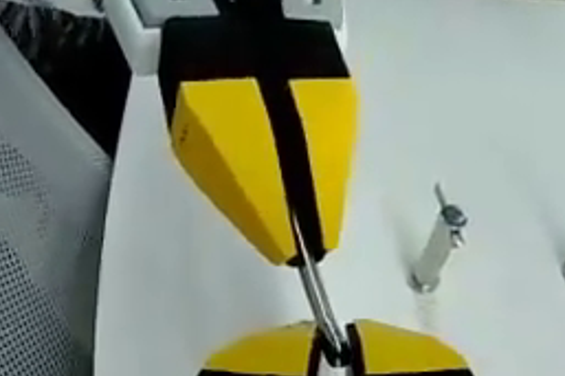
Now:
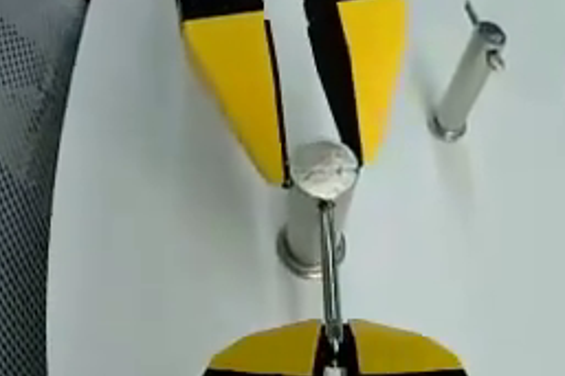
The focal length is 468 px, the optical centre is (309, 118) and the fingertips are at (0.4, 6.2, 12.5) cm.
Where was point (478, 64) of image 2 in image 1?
[444, 238]
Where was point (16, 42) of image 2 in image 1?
[53, 194]
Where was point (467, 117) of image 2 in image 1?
[438, 273]
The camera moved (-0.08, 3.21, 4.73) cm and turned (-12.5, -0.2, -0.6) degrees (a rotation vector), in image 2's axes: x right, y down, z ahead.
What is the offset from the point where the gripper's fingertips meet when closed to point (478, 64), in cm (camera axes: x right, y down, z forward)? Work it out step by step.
Match in image 1: (444, 238)
Lens distortion: too large to triangulate
Depth by eye ≈ 17.6 cm
Right of the camera ≈ 6.7 cm
Down from the camera ≈ -2.1 cm
Offset = (right, down, depth) − fingertips = (6.7, -2.1, 17.6) − (0.4, 6.2, 12.5) = (6.3, -8.3, 5.1) cm
Between the fingers? no
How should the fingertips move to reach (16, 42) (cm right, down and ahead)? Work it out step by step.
Match in image 1: (53, 194)
Lens distortion: too large to triangulate
Depth by eye ≈ 21.4 cm
Right of the camera ≈ -15.8 cm
Down from the camera ≈ -4.1 cm
Offset = (right, down, depth) − fingertips = (-15.8, -4.1, 21.4) − (0.4, 6.2, 12.5) = (-16.2, -10.3, 8.9) cm
Between the fingers? no
